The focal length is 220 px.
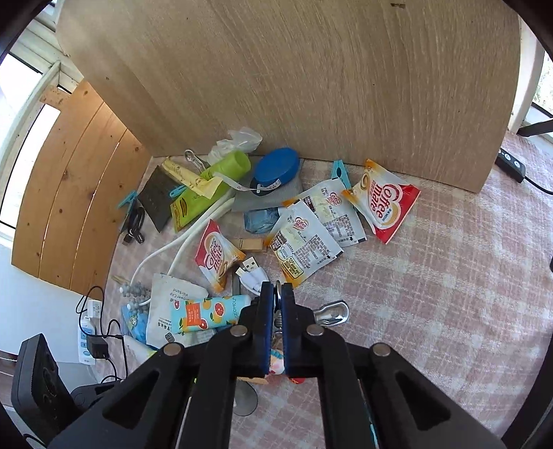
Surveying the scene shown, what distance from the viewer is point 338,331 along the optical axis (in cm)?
15.9

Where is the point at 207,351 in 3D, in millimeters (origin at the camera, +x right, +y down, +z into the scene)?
(-24, 44, 63)

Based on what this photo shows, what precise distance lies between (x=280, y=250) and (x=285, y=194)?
5.3 centimetres

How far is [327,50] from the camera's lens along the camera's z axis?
0.108m

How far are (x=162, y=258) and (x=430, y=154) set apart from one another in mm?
345

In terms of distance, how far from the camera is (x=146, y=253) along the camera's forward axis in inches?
12.16

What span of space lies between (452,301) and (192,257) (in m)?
0.281

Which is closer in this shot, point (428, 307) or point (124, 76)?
point (428, 307)

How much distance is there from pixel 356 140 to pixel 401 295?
0.136 metres

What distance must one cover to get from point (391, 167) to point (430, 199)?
4.7 centimetres

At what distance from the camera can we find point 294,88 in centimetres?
15.0

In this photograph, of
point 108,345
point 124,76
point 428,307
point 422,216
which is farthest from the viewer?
point 108,345

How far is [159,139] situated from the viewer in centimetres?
32.2

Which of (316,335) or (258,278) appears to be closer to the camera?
(316,335)

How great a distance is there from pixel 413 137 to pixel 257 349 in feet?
0.575

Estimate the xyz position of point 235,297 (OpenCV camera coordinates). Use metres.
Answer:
(-0.038, 0.067, 0.189)

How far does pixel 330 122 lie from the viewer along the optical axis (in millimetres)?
167

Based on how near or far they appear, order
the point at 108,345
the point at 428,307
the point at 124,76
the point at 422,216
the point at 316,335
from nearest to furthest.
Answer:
the point at 316,335 → the point at 428,307 → the point at 422,216 → the point at 124,76 → the point at 108,345

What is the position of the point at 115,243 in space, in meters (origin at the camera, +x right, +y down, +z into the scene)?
(-0.352, 0.039, 0.377)

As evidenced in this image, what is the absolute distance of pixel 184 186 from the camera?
27.8 centimetres

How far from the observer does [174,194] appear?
272 millimetres

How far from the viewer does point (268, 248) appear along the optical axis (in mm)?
214
